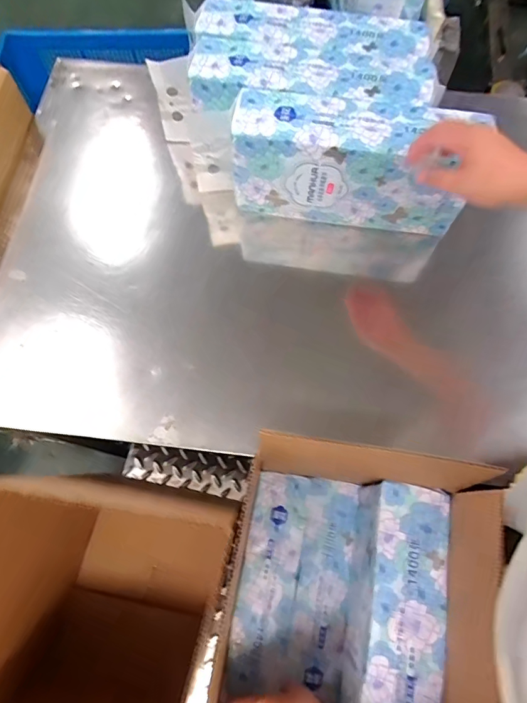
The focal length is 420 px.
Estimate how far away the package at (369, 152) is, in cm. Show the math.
Edges: (237, 97), (495, 124)
True span ≈ 39.3 cm
Span in pixels = √((495 - 237)² + (124 - 97)²) = 259 px
Depth = focal length · true span / span in pixels = 420 · 39.3 / 259 = 63.7 cm
